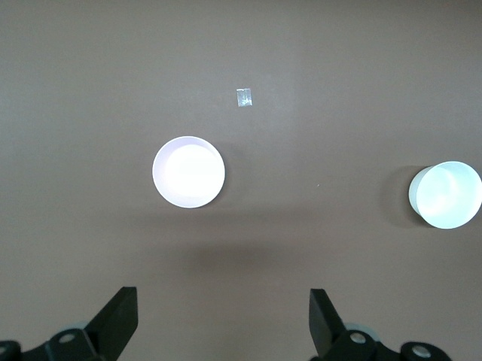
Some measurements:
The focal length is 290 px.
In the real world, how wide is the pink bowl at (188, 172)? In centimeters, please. 12.4 cm
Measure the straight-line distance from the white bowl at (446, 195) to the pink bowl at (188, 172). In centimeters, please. 47.6 cm
